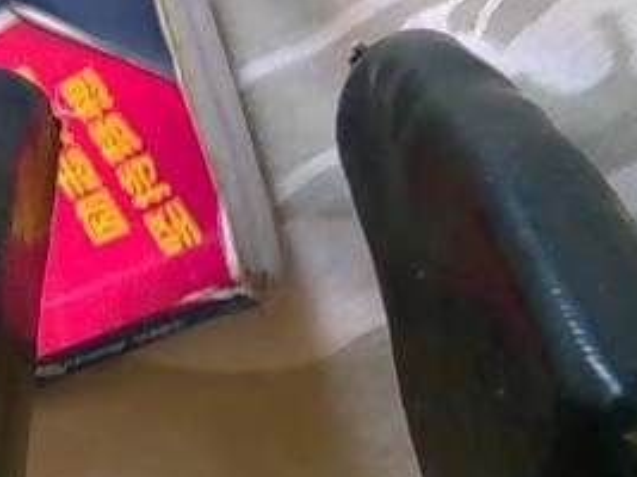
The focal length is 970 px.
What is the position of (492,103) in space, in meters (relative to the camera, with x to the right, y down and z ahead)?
(0.015, -0.012, 0.087)

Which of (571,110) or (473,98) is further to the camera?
(571,110)

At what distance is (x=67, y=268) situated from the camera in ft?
0.38

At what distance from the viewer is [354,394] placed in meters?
0.12

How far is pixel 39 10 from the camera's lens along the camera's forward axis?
0.12 meters

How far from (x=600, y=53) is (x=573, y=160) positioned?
3.3cm

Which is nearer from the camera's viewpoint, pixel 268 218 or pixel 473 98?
pixel 473 98

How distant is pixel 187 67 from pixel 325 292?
32 mm

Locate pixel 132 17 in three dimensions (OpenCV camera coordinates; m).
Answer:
(-0.023, -0.027, 0.115)

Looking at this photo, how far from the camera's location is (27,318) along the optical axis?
0.254 ft

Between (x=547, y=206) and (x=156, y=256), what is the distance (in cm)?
5.6

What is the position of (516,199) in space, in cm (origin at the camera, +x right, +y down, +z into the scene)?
(1.4, -0.3, 7.0)

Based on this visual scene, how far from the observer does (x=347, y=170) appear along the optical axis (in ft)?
0.37

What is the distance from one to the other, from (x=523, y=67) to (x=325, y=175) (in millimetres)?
27

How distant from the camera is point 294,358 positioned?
121 mm

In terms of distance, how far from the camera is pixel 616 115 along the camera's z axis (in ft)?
0.34

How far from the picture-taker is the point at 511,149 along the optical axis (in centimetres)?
7.7

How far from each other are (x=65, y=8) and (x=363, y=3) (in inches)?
1.49

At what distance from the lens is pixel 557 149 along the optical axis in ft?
0.26

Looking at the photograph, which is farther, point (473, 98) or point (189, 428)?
point (189, 428)

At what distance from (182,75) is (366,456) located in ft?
0.17
